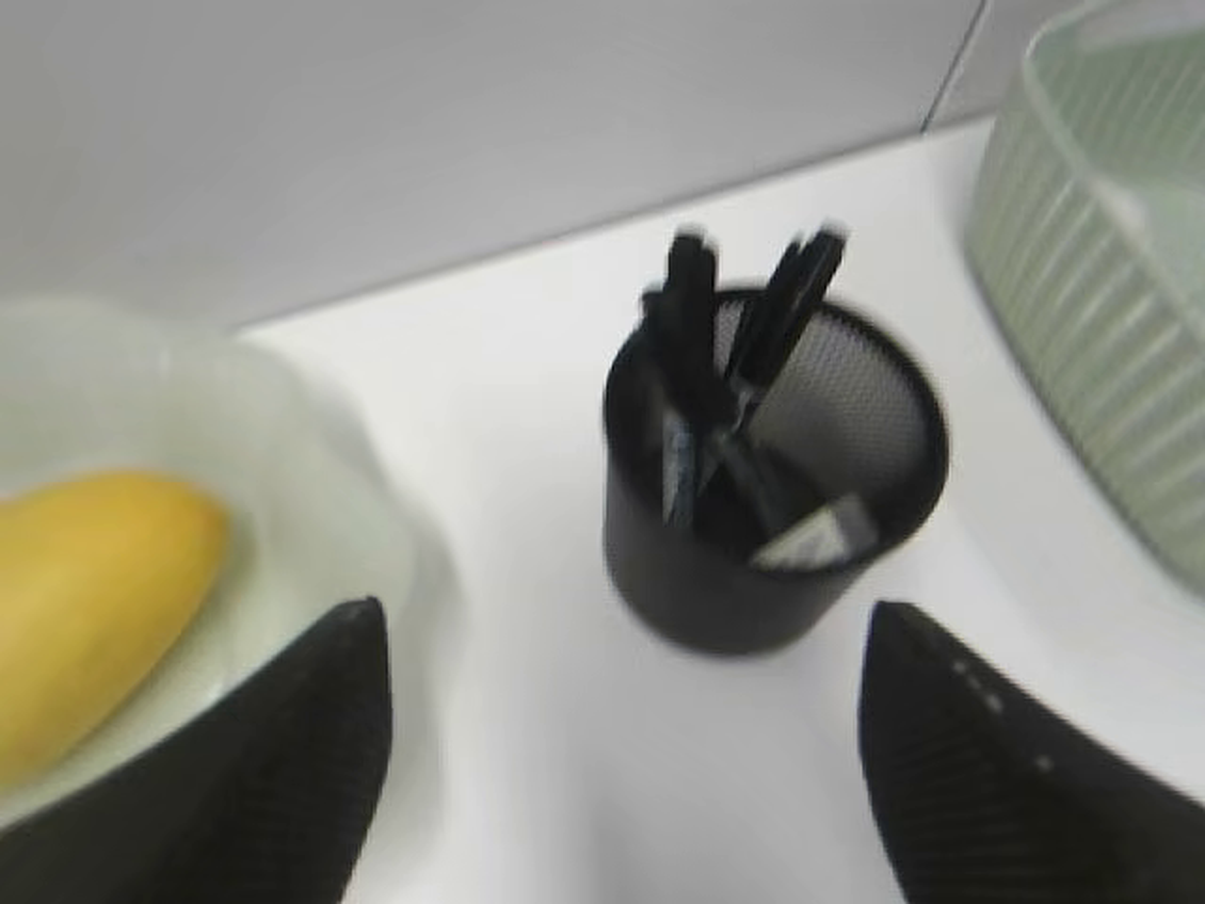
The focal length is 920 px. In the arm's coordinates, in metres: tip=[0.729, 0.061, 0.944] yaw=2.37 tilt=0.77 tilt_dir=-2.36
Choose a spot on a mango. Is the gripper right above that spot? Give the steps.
Mango: at (110, 554)
Going straight down, the gripper lands at: (602, 764)
Offset right in the image ≈ -0.129 m
Offset up in the image ≈ 0.048 m
Image right, in the arm's axes = (cos(yaw), sin(yaw)) = (cos(2.37), sin(2.37)) = (-0.717, 0.697)
Image up, in the arm's axes = (-sin(yaw), cos(yaw)) = (-0.697, -0.717)
Move = offset right × image right + offset up × image up = -0.129 × (-0.717, 0.697) + 0.048 × (-0.697, -0.717) = (0.059, -0.124) m
New position = tip + move = (0.729, 0.061) + (0.059, -0.124) = (0.788, -0.063) m
Distance to move = √(0.059² + (-0.124)²) = 0.137 m
Lined up (within 0.02 m)? 0.137 ≥ 0.02, so no
